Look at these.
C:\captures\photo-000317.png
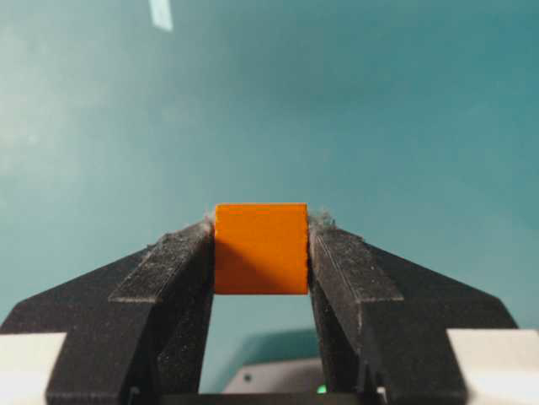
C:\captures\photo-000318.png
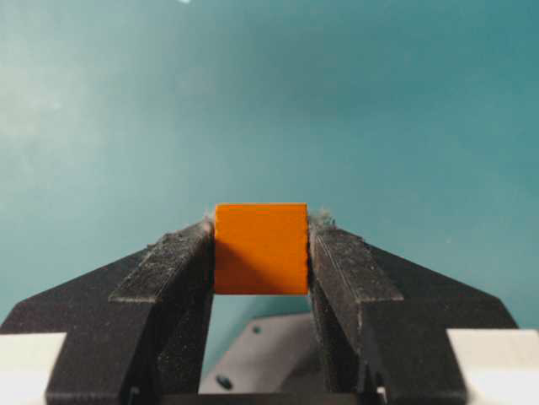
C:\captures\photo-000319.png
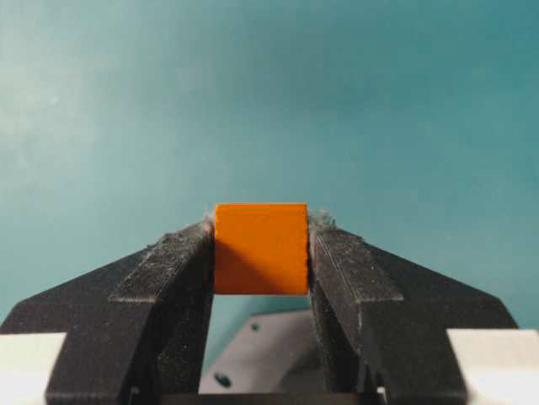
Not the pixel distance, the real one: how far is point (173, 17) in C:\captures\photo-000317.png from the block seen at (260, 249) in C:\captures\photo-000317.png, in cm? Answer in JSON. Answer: {"value_cm": 27.8}
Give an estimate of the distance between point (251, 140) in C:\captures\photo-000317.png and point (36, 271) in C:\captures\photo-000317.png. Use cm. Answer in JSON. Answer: {"value_cm": 16.9}
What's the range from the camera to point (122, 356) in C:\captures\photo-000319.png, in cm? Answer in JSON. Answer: {"value_cm": 8.6}
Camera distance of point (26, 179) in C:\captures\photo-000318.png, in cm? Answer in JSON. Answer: {"value_cm": 39.5}
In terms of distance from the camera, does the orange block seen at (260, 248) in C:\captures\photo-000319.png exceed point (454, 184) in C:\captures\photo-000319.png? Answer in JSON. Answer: {"value": false}
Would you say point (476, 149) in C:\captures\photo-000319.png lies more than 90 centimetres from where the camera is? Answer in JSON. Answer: {"value": false}
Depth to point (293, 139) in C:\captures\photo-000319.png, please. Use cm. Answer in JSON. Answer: {"value_cm": 37.6}
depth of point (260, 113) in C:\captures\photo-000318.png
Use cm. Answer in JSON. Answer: {"value_cm": 38.3}
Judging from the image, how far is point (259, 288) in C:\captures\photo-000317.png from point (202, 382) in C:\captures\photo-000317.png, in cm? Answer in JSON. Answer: {"value_cm": 24.1}
